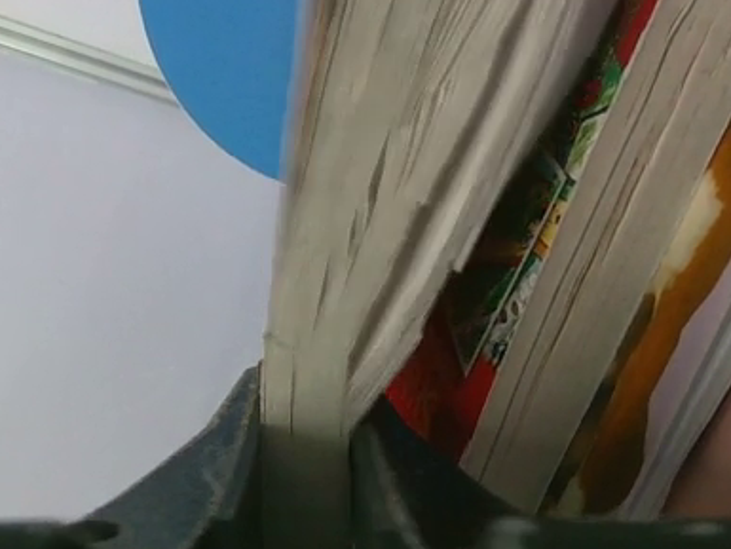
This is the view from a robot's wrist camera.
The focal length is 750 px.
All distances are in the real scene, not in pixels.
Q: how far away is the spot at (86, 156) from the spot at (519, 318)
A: Roughly 33.3 inches.
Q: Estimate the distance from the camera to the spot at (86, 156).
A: Roughly 34.3 inches.
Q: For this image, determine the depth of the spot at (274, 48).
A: Roughly 13.4 inches.
